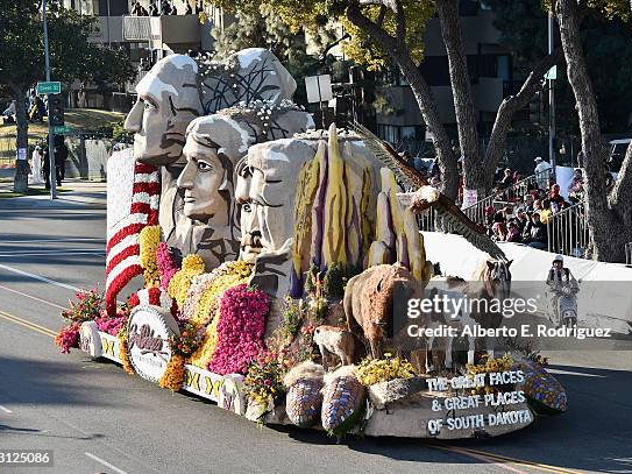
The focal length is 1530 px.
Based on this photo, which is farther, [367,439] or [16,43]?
[16,43]

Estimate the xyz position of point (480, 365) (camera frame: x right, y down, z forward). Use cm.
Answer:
(227, 177, 2117)

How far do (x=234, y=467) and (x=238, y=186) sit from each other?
20.1ft

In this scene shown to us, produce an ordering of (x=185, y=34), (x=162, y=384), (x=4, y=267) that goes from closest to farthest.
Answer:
(x=162, y=384) < (x=4, y=267) < (x=185, y=34)

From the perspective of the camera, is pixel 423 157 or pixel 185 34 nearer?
pixel 423 157

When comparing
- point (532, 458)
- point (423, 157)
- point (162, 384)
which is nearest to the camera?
point (532, 458)

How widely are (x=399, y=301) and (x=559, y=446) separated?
2888mm

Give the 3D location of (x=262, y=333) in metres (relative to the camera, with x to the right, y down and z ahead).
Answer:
(-0.81, 1.46, 23.24)

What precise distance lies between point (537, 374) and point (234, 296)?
4911 mm

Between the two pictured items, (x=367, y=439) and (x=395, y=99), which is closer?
(x=367, y=439)

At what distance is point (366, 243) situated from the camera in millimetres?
22885

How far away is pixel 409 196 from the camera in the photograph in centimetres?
2252

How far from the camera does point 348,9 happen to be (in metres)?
40.4

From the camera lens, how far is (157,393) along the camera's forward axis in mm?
25180

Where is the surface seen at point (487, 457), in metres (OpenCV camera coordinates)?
(2.24, 2.88, 20.04)

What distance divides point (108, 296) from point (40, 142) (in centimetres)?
5062

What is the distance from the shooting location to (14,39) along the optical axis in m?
64.4

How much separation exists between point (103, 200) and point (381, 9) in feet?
68.5

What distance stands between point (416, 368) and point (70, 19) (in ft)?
171

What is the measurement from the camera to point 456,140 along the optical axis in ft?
203

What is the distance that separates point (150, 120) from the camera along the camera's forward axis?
92.9 feet

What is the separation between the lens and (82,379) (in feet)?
87.4

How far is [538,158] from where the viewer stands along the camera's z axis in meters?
48.5
